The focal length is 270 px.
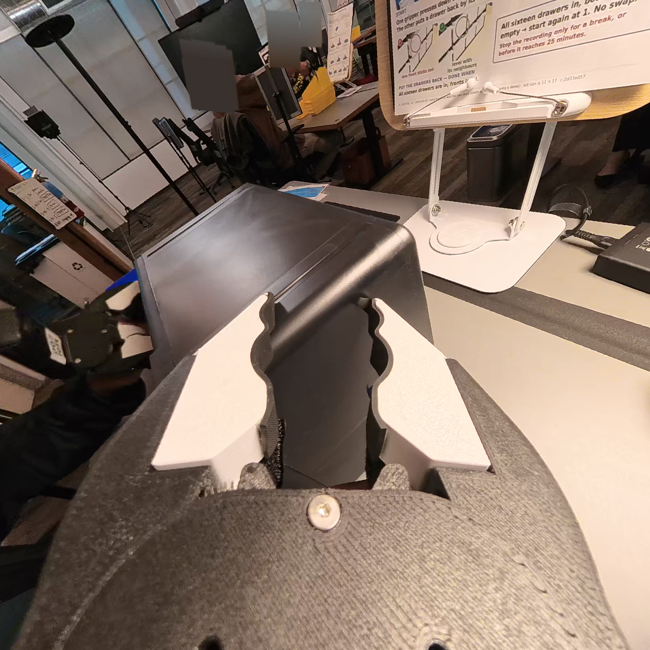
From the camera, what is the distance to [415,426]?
71 mm

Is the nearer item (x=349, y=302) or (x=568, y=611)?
(x=568, y=611)

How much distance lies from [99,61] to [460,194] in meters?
7.057

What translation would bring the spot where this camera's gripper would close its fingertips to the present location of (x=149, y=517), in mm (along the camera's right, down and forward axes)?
(-32, 52, -101)

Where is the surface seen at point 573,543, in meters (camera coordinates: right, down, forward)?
(0.047, 0.041, 0.051)

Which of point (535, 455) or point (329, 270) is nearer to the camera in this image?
point (535, 455)

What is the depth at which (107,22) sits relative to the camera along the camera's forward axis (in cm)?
485.1

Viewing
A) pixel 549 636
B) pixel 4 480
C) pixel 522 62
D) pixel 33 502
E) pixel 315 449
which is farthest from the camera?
pixel 33 502

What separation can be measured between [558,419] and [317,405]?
0.758 ft

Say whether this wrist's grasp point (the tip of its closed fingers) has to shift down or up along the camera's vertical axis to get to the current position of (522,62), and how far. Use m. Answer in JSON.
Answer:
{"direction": "up", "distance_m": 0.251}

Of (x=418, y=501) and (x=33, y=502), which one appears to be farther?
(x=33, y=502)

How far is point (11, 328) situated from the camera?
244 mm

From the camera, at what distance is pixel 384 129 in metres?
3.427

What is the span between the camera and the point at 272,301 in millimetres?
133

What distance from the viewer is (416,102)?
1.243 feet

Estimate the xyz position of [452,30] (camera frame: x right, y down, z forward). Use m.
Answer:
(0.143, -0.330, 0.306)

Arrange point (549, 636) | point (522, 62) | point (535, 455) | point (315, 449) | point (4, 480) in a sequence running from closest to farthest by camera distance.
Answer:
point (549, 636), point (535, 455), point (315, 449), point (522, 62), point (4, 480)

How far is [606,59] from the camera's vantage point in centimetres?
23.2

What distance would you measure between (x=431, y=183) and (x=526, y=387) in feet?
1.125

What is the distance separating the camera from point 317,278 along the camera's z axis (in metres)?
0.153

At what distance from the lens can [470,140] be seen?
1.624 metres

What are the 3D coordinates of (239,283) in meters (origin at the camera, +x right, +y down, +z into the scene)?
(-0.058, -0.028, 0.185)

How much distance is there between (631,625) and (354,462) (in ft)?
0.622

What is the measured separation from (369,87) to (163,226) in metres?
3.826

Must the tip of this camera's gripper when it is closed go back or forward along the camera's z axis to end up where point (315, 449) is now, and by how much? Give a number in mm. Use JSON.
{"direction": "forward", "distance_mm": 35}

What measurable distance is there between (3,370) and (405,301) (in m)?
3.885

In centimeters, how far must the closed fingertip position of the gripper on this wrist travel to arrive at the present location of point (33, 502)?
275.8
